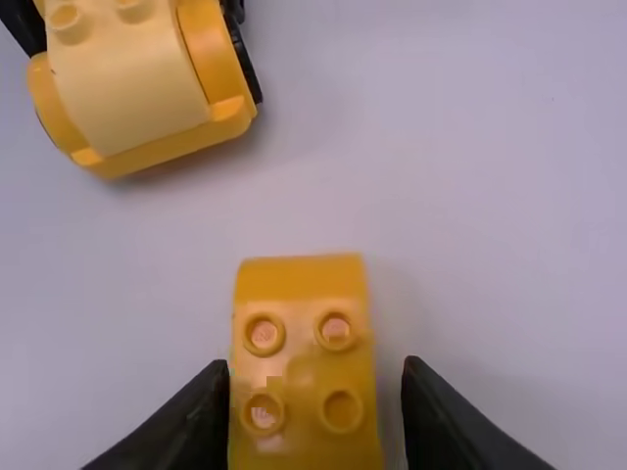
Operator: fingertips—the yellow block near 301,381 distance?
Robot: 16 millimetres
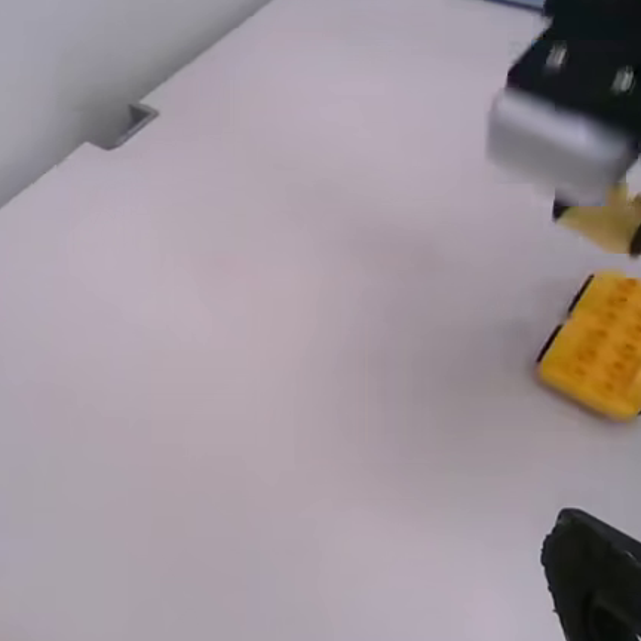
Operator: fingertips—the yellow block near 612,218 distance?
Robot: 244 millimetres
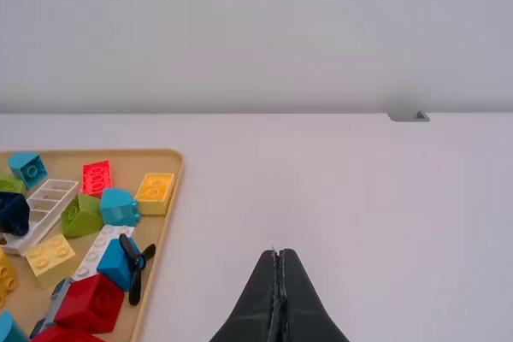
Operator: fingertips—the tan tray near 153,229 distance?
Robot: 282 millimetres
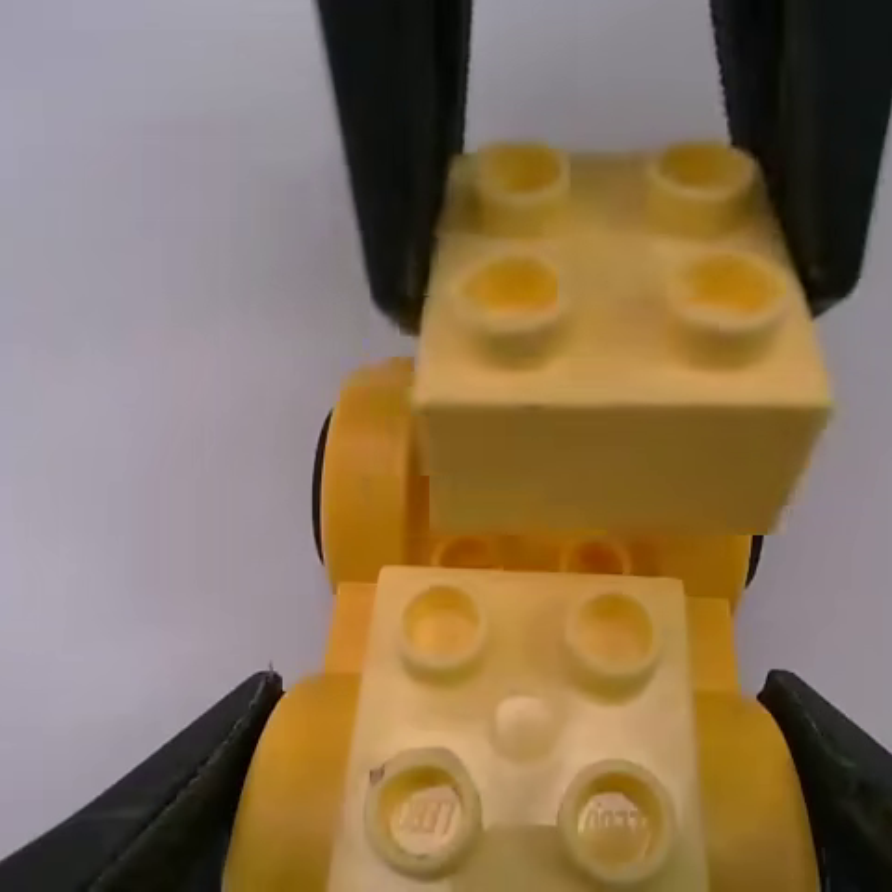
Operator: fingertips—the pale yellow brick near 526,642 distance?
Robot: 28 millimetres
